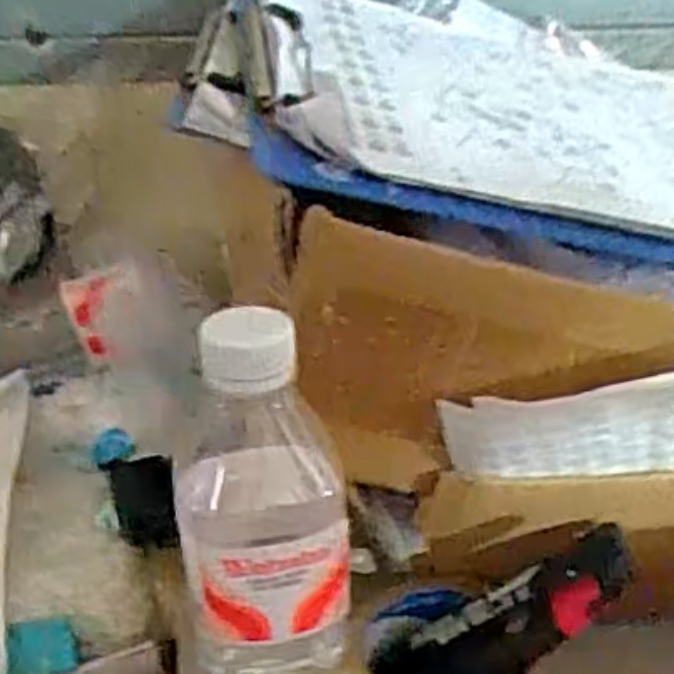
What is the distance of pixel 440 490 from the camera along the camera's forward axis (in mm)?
432

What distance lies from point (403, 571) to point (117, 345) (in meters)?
0.266

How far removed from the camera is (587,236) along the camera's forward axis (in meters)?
0.421

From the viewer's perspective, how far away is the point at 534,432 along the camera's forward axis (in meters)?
0.393

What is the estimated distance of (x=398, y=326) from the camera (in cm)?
40.0

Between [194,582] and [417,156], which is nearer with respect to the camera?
[194,582]

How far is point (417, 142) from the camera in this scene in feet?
1.418

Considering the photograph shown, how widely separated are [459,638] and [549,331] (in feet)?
0.473

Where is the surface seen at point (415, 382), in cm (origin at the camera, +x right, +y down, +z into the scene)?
(3.3, 2.0, 41.0)

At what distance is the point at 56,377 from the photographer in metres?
0.632

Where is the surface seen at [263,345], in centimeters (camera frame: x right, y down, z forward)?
(-2.4, 0.3, 32.9)

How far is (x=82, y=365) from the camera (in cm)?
63.4

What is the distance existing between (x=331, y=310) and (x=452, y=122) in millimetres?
129

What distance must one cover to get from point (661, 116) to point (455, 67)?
119mm

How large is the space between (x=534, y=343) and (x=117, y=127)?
1.128 feet

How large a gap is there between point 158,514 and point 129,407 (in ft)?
0.383

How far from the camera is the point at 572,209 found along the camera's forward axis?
0.415m

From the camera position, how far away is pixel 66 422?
0.621 m

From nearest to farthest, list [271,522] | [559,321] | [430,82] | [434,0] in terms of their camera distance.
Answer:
[271,522]
[559,321]
[430,82]
[434,0]

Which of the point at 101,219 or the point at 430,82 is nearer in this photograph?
the point at 430,82

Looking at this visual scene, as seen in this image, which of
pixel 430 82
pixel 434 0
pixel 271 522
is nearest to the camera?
pixel 271 522

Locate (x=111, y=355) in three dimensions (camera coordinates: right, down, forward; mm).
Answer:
(-144, 13, 632)

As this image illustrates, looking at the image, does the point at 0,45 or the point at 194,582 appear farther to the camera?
the point at 0,45
